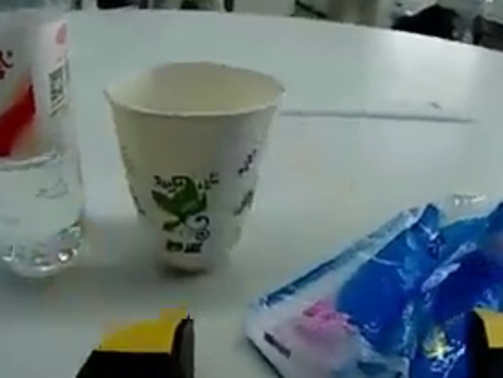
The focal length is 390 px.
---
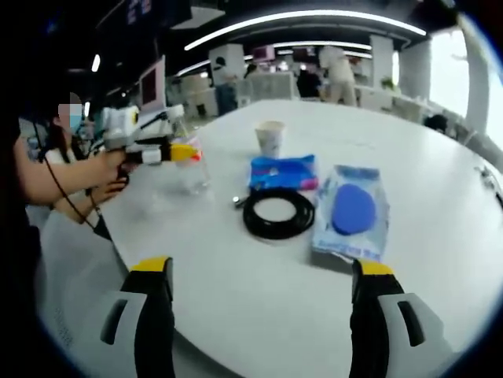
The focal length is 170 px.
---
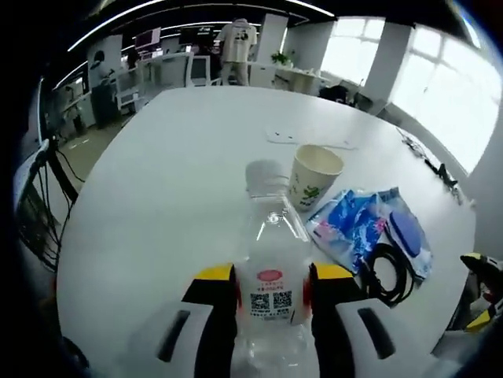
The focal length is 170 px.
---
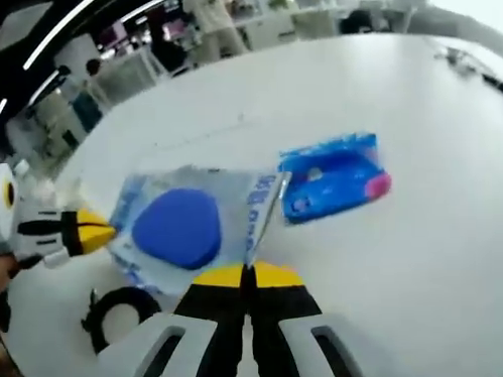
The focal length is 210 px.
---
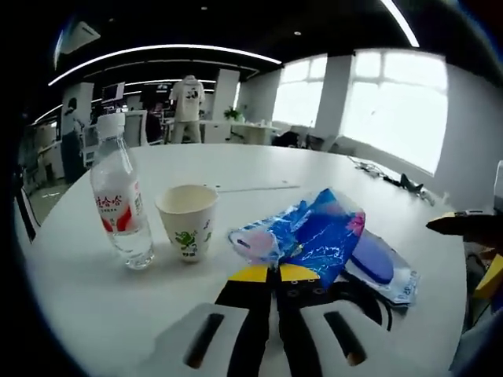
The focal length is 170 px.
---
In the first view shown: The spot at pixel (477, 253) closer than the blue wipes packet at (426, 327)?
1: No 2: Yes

1

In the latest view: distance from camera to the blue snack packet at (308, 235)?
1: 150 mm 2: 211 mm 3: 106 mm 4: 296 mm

1

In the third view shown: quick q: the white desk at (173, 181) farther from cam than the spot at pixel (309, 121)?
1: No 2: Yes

1

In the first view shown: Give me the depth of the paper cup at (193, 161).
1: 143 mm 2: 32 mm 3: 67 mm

1

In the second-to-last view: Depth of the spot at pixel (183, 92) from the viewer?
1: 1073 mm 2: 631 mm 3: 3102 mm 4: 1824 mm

2

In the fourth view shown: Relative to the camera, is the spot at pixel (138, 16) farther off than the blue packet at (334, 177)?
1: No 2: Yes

2

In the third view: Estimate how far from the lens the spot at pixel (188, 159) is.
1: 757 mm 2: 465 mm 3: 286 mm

3

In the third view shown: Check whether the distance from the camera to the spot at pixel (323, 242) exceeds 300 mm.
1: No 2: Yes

1

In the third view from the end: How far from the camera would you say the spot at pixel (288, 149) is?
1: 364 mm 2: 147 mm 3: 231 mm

1

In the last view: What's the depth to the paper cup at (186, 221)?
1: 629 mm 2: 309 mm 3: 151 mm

3

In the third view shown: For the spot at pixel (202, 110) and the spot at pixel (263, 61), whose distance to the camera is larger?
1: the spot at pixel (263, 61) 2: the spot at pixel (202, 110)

1

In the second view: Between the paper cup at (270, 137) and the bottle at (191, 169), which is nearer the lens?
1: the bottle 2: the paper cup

1

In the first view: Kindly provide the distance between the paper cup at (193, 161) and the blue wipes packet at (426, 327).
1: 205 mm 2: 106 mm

2

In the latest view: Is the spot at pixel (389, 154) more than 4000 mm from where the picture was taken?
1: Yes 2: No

2

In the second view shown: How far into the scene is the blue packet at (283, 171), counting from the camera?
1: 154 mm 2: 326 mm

2

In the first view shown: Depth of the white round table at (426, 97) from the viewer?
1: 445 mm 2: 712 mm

1

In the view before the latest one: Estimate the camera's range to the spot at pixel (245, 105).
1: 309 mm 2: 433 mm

2

